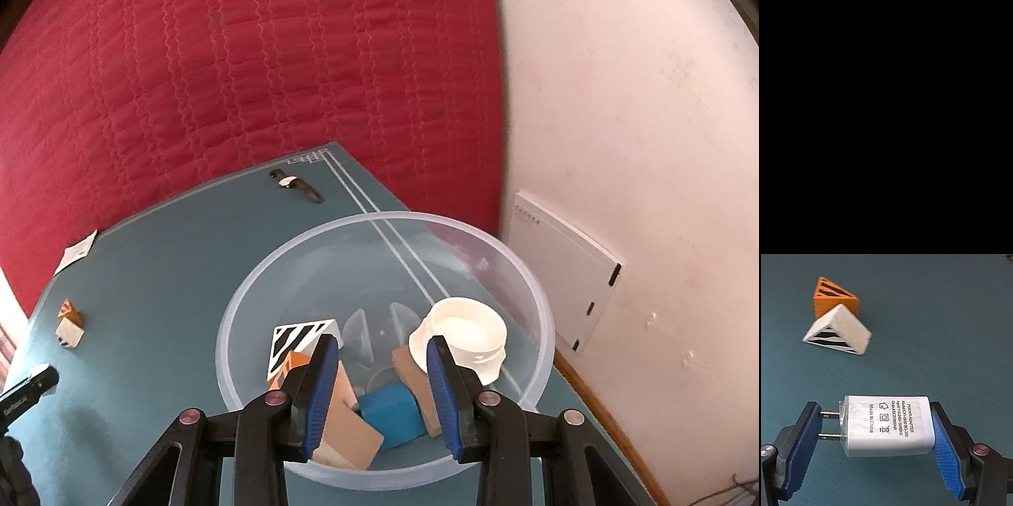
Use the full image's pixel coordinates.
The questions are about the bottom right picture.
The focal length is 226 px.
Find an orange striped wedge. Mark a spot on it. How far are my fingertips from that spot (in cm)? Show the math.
Where the fingertips would meet: at (874, 406), depth: about 13.1 cm
Orange striped wedge: at (834, 299), depth: about 20.3 cm
Ahead = object depth - fingertip depth = 20.3 - 13.1 = 7.2 cm
Right of the fingertips: about -3.7 cm
Down from the fingertips: about -7.9 cm
Distance = sqrt(ahead^2 + right^2 + down^2) = sqrt(7.2^2 + (-3.7)^2 + (-7.9)^2) = 11.3 cm
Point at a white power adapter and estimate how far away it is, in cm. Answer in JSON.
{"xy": [887, 430], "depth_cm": 9.9}
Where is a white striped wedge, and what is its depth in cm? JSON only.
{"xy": [839, 336], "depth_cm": 18.5}
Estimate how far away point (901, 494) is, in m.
0.12
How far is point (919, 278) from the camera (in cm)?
30.4
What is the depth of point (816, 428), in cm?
10.6
